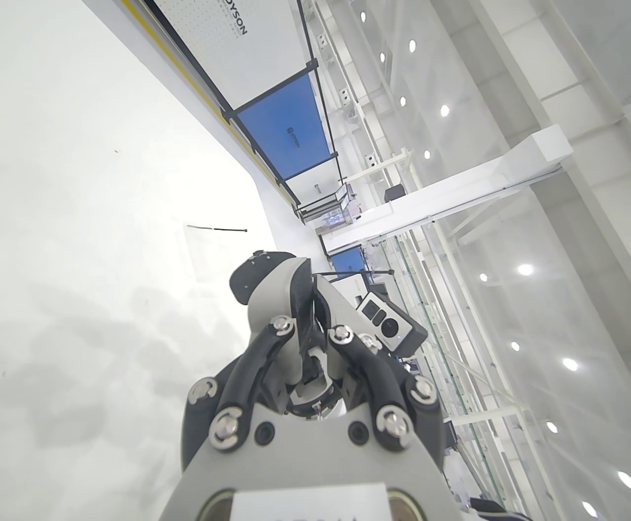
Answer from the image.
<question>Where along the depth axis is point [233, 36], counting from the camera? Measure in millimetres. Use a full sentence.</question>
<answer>Point [233, 36] is at a depth of 1455 millimetres.</answer>
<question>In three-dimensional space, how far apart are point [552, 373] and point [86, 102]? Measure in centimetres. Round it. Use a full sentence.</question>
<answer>A straight line from point [552, 373] to point [86, 102] would be 518 centimetres long.</answer>
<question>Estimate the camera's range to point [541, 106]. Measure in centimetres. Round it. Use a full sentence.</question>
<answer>From the lens, point [541, 106] is about 227 centimetres away.</answer>
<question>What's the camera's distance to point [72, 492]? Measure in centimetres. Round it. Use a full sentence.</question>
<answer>Looking through the camera, point [72, 492] is about 13 centimetres away.</answer>
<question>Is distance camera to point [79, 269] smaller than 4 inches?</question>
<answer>no</answer>
